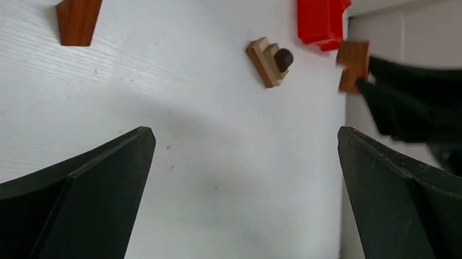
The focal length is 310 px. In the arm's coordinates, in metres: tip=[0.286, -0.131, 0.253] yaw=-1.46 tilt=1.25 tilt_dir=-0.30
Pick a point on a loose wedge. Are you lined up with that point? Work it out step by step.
Loose wedge: at (78, 18)
Going straight down, the gripper lands at: (60, 142)
Gap right in the picture ≈ -0.004 m
Gap up in the picture ≈ 0.121 m
Picture right, in the arm's axes = (cos(yaw), sin(yaw)) = (cos(-1.46), sin(-1.46)) = (0.111, -0.994)
Picture up, in the arm's axes = (-sin(yaw), cos(yaw)) = (0.994, 0.111)
Move = gap right * picture right + gap up * picture up = -0.004 * (0.111, -0.994) + 0.121 * (0.994, 0.111) = (0.120, 0.017) m
Goal = tip + move = (0.286, -0.131) + (0.120, 0.017) = (0.406, -0.114) m
Length of the move = sqrt(0.120^2 + 0.017^2) = 0.121 m
Lined up (within 0.02 m)? 0.121 >= 0.02, so no
